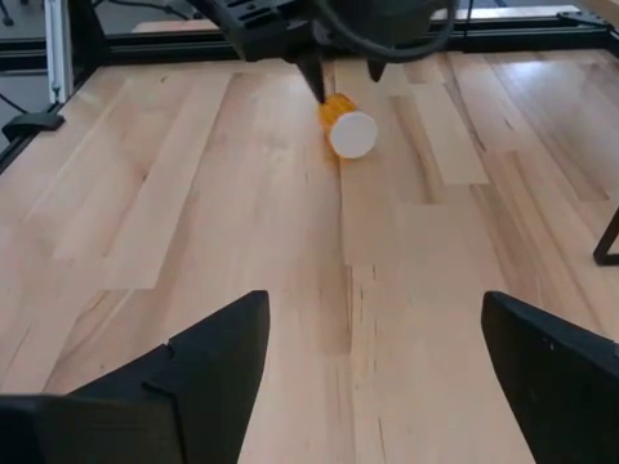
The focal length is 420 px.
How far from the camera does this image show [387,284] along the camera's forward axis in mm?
294

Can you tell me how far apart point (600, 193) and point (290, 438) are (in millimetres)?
322

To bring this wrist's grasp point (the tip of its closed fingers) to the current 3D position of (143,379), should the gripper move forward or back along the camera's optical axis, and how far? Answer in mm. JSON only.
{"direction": "back", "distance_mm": 45}

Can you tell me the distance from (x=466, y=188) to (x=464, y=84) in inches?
8.36

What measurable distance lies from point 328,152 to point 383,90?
146 mm

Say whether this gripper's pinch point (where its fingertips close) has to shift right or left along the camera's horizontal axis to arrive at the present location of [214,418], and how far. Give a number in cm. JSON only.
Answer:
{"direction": "left", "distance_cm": 3.5}

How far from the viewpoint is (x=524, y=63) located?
0.538 metres

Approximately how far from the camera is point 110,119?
501mm

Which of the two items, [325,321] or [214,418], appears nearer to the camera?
[214,418]

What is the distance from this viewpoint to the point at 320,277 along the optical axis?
30.4cm

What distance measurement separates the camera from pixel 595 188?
34.9 cm

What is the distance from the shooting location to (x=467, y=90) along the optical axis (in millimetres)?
494

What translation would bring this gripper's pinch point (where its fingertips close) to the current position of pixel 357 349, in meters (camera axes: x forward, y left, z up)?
(0.151, -0.011, -0.055)

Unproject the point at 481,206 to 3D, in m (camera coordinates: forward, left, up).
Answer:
(0.343, -0.146, 0.021)

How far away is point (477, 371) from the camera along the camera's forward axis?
0.241 meters

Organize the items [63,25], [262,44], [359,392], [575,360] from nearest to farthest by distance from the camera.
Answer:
[575,360] → [359,392] → [262,44] → [63,25]

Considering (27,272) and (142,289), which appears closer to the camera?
(142,289)

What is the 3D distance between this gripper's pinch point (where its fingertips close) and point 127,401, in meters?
0.067

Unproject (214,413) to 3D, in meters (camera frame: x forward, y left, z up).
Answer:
(0.072, 0.016, -0.031)

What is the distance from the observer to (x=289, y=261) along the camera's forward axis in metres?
0.318

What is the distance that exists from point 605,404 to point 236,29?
0.279 m

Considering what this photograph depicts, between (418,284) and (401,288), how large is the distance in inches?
0.49

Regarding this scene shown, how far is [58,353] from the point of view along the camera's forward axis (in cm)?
27.7

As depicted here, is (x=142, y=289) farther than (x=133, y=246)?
No

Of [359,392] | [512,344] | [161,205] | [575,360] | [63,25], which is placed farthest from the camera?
[63,25]

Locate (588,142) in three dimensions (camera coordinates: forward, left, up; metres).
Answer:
(0.399, -0.282, 0.091)

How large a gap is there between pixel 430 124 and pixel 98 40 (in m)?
0.469
